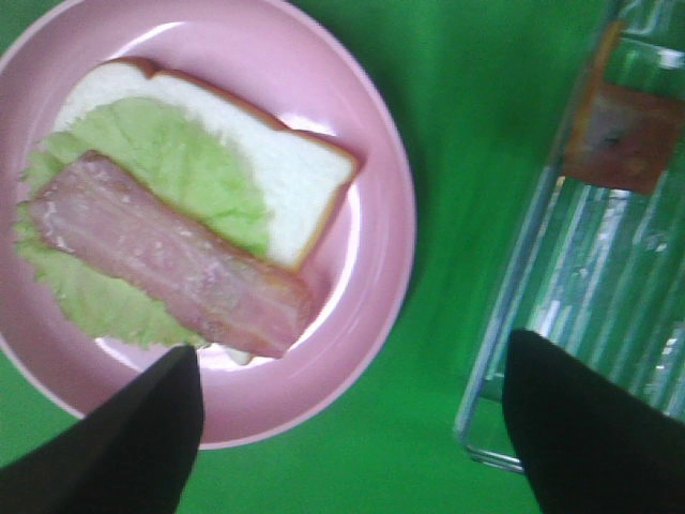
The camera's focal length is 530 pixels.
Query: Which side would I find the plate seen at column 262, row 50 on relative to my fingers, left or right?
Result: Left
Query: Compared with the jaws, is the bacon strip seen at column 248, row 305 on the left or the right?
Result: Left
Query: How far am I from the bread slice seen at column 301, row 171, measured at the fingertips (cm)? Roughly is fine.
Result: 13 centimetres
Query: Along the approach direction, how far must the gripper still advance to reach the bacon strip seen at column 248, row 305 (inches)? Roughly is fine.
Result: 4 inches
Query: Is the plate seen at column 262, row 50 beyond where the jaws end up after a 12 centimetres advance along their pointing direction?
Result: Yes
